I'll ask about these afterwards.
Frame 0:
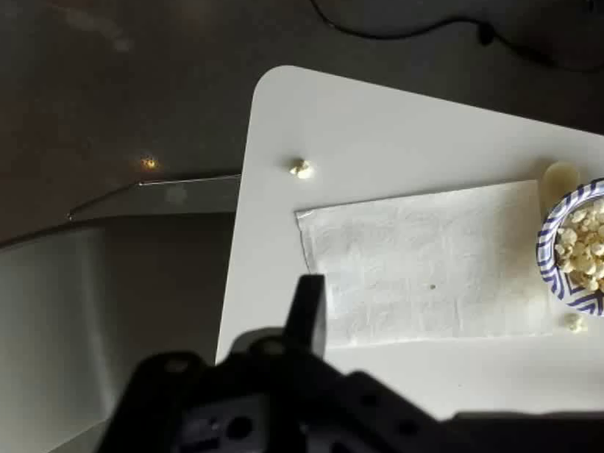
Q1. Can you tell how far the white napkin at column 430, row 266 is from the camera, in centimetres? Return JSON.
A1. {"estimate_cm": 61.5}

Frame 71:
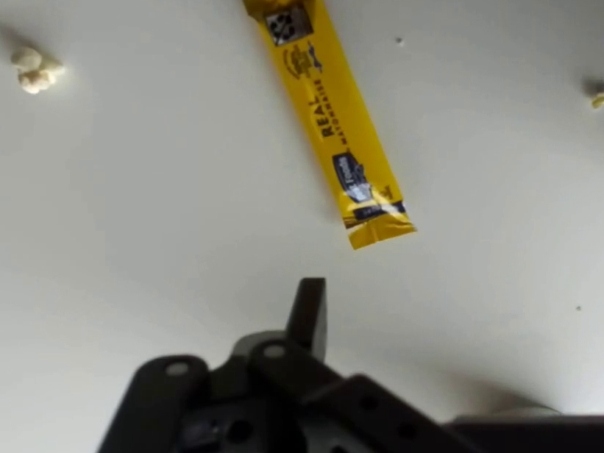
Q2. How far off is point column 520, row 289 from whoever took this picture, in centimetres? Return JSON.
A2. {"estimate_cm": 23.8}

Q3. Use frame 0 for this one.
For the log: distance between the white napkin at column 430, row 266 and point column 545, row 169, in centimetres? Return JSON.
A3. {"estimate_cm": 16.6}

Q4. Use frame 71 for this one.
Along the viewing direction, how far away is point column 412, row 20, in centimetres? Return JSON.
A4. {"estimate_cm": 18.8}

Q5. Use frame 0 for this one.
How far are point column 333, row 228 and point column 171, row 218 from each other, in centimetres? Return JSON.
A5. {"estimate_cm": 54.9}

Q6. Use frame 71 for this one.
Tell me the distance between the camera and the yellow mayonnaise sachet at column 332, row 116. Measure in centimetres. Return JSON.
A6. {"estimate_cm": 20.0}

